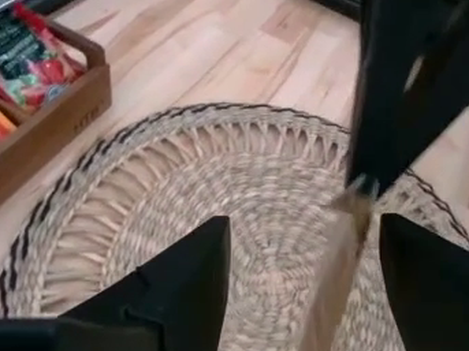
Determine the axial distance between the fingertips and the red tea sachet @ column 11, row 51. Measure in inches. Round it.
10 inches
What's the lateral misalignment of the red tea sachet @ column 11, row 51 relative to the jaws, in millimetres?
left: 205 millimetres
